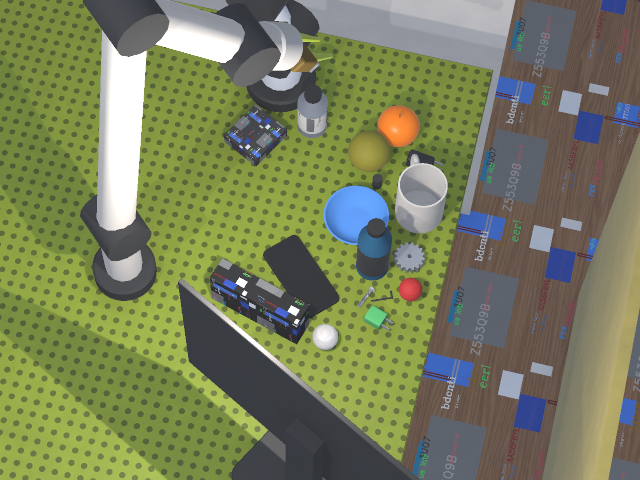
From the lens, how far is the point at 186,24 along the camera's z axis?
2.417m

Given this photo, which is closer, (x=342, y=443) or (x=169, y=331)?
(x=342, y=443)

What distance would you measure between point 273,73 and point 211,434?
2.047ft

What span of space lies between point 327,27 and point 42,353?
0.923 metres

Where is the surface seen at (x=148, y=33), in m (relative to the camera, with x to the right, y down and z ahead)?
(-0.224, -0.270, 2.359)

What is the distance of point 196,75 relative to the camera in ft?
10.524

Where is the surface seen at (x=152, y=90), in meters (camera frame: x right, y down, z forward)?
(-0.297, -0.265, 3.193)

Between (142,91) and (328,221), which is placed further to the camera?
(328,221)

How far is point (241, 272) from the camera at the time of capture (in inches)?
116.15

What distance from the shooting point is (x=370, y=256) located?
9.707 ft

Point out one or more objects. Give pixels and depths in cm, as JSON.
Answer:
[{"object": "bowl", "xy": [353, 212], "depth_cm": 309.5}, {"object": "phone", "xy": [301, 274], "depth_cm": 304.0}]

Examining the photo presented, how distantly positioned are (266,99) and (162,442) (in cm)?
63.9

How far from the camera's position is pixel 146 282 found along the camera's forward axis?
3002 millimetres

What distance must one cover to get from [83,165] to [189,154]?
0.606 feet

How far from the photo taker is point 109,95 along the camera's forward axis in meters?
2.499

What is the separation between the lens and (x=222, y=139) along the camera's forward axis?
3155 mm

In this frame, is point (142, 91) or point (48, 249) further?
point (48, 249)

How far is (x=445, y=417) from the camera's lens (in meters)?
3.873
